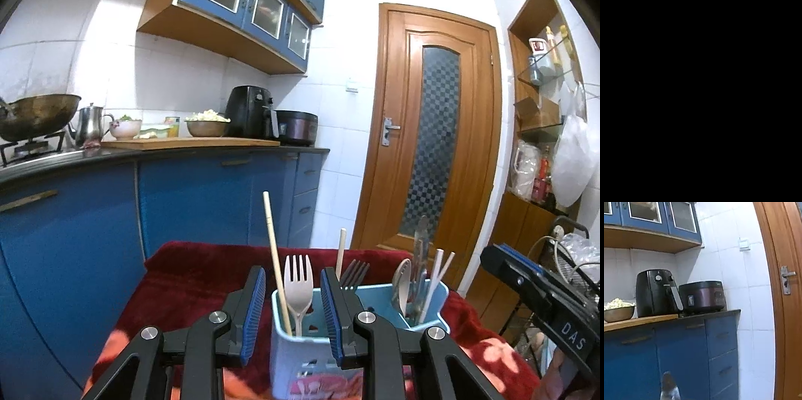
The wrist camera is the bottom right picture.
How far is pixel [770, 256] from me, looking through this camera?
Answer: ~1.36 m
Identify whichever of pixel [673, 227] and pixel [644, 278] lies farther from the camera.
Answer: pixel [673, 227]
Judging by depth only, is pixel [687, 370] nearer to the viewer than pixel [708, 341]? (yes/no)
Answer: yes
From where the camera stands, is pixel [753, 361] or pixel [801, 333] closer?
Answer: pixel [801, 333]
how far away is pixel [673, 227] from pixel [687, 370]
Answer: ~0.94 m
